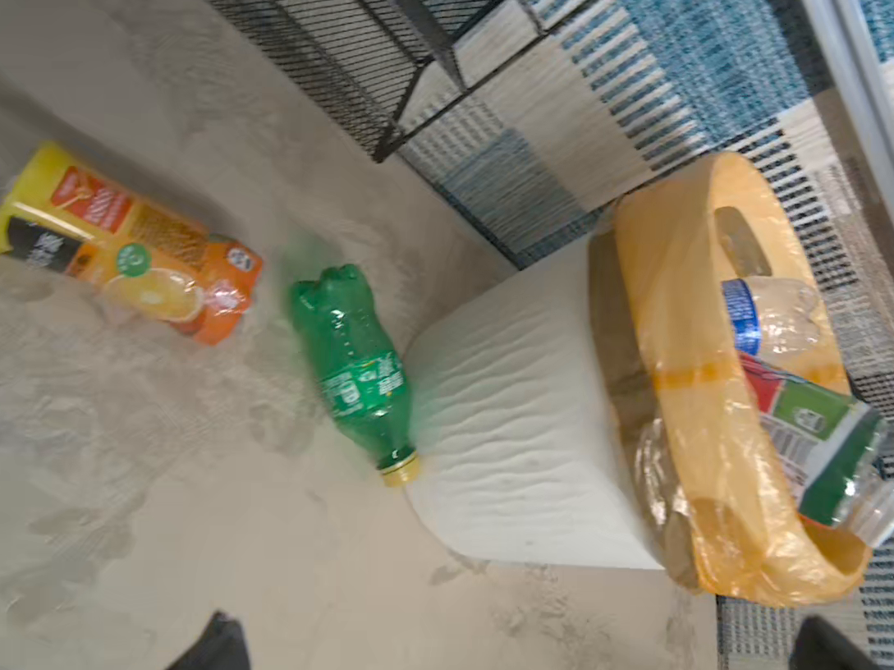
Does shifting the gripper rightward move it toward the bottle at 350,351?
No.
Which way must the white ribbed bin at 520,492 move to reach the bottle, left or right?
Left.
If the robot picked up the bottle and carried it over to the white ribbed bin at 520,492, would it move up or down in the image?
Down.
